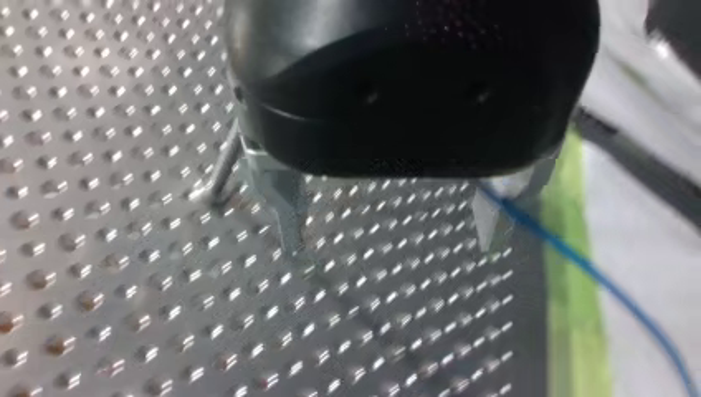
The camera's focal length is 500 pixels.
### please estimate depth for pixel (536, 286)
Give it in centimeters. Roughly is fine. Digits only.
34

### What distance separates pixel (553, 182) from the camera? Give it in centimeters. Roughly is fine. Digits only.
43

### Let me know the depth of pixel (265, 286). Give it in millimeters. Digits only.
246

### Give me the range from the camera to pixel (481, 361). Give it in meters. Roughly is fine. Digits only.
0.28

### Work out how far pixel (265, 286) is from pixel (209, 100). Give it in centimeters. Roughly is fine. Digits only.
12

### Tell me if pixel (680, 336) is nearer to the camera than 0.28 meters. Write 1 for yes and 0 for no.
0

